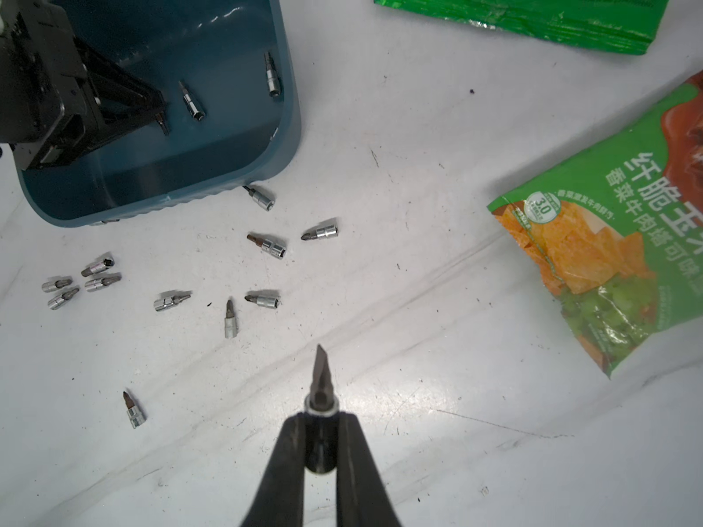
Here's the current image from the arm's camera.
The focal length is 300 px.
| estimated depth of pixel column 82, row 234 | 28.9 cm |
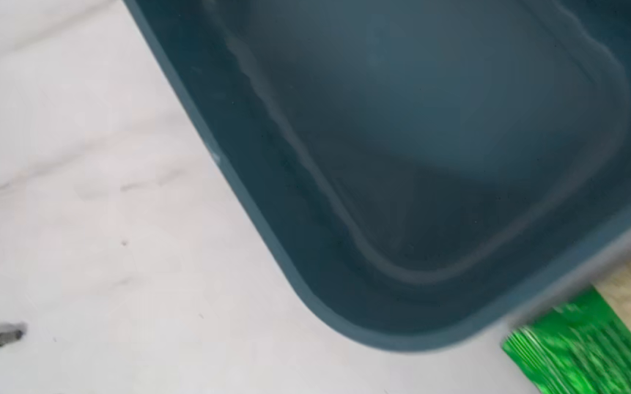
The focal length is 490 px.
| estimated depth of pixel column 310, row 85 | 26.2 cm |
